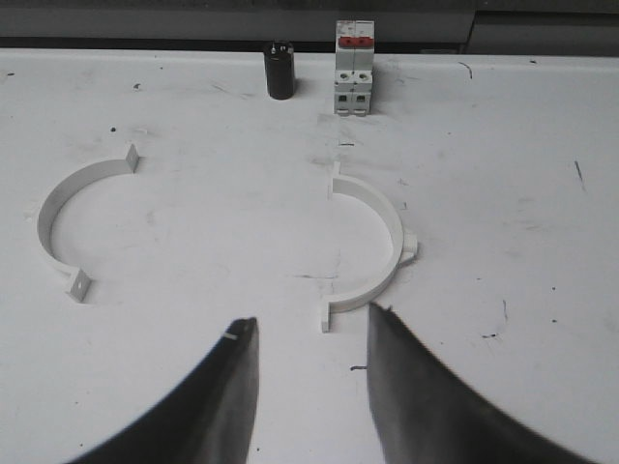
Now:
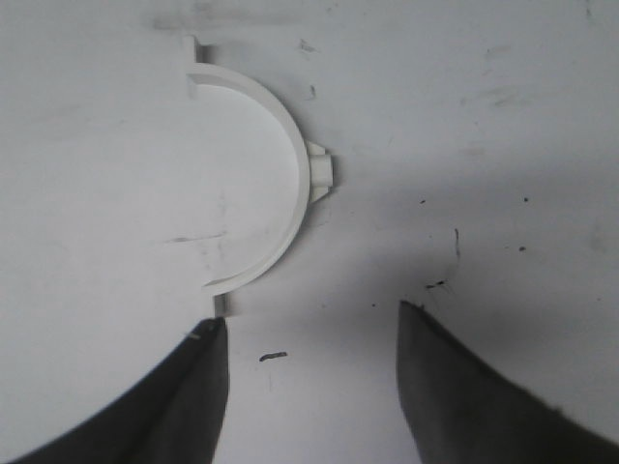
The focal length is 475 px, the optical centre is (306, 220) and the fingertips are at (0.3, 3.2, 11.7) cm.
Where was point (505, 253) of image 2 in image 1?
[541, 322]
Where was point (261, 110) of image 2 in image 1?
[370, 210]
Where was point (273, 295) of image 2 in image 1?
[365, 323]
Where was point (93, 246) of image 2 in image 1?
[245, 271]
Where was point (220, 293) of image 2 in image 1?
[326, 314]
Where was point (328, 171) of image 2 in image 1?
[415, 243]
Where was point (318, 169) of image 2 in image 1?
[409, 240]
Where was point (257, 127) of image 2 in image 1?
[368, 219]
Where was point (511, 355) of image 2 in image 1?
[548, 400]
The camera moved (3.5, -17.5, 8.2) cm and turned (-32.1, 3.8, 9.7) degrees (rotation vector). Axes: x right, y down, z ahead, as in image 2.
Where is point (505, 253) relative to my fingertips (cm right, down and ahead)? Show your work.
Same point in image 1: (541, 322)
Lens distortion: small
Corrected for the turn = (541, 322) rotated by (32.1, -3.8, -9.7) degrees = (506, 8)
Parallax in y = 8 - 253 = -245 px
Pixels from centre = 8 - 220 = -212 px
Depth = (focal length * move down - pixels from centre * move ahead) / parallax = (475 * (-17.5) - (-212) * 8.2) / (-245) = (-8312.5 - (-1738.4)) / (-245) = -6574.1 / (-245) = 26.8 cm
Right of the camera = (x - centre x) * depth / focal length = (505 - 306) * 26.8 / 475 = 11.2 cm
Down from the camera = (y - centre y) * depth / focal length = (253 - 220) * 26.8 / 475 = 1.9 cm
From the fingertips = (right, down, depth) - fingertips = (11.2, 1.9, 26.8) - (0.3, 3.2, 11.7) = (10.9, -1.3, 15.1) cm
Would the fingertips close on that exact spot? no
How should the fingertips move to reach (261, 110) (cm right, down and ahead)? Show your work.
Same point in image 1: (370, 210)
Lens distortion: small
Corrected for the turn = (370, 210) rotated by (32.1, -3.8, -9.7) degrees = (318, -101)
Parallax in y = -101 - 110 = -211 px
Pixels from centre = -101 - 220 = -321 px
Depth = (focal length * move down - pixels from centre * move ahead) / parallax = (475 * (-17.5) - (-321) * 8.2) / (-211) = (-8312.5 - (-2632.2)) / (-211) = -5680.3 / (-211) = 26.9 cm
Right of the camera = (x - centre x) * depth / focal length = (261 - 306) * 26.9 / 475 = -2.5 cm
Down from the camera = (y - centre y) * depth / focal length = (110 - 220) * 26.9 / 475 = -6.2 cm
From the fingertips = (right, down, depth) - fingertips = (-2.5, -6.2, 26.9) - (0.3, 3.2, 11.7) = (-2.8, -9.4, 15.2) cm
Would the fingertips close on that exact spot? no
